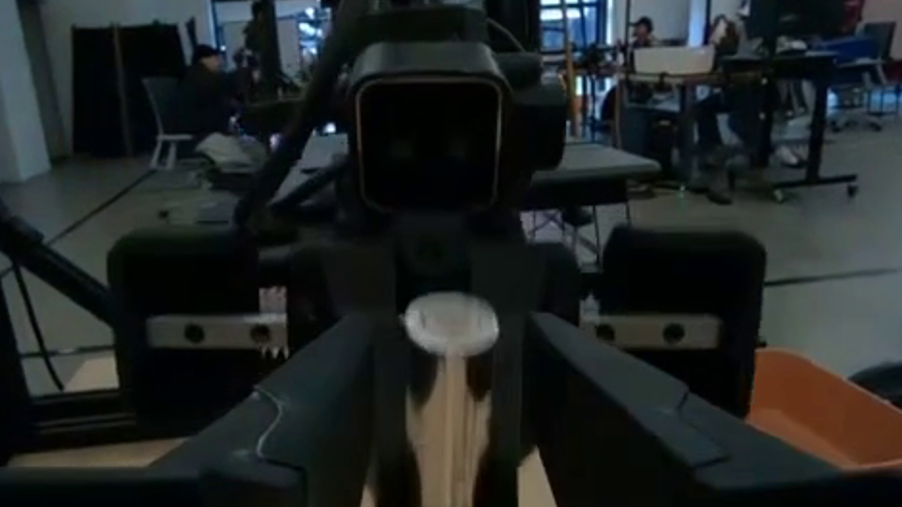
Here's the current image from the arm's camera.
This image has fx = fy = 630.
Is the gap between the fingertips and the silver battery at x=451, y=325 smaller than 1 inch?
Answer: yes
